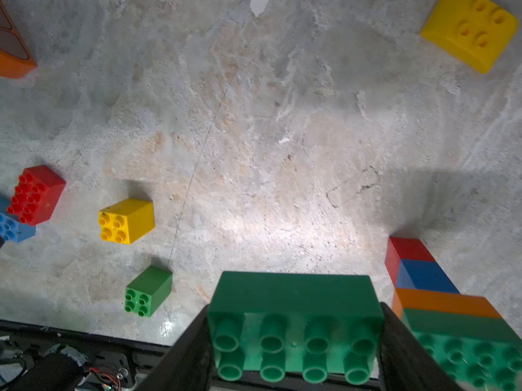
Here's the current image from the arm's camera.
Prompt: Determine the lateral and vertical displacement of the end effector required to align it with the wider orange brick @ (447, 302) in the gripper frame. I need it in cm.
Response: Move the gripper 10.8 centimeters to the right and 5.0 centimeters down.

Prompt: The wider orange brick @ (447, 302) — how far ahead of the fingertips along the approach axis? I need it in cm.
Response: Roughly 4.7 centimeters.

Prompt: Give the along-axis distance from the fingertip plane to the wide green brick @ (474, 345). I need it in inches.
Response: Approx. 0.7 inches.

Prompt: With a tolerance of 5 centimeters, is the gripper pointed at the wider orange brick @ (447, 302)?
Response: No.

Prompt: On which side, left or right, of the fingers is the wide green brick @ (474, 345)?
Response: I'd say right.

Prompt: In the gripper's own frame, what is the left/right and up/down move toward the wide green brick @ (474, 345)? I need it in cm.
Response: In the gripper's own frame, pointing the fingers straight at the wide green brick @ (474, 345) calls for a shift of 10.6 centimeters to the right and 4.8 centimeters down.

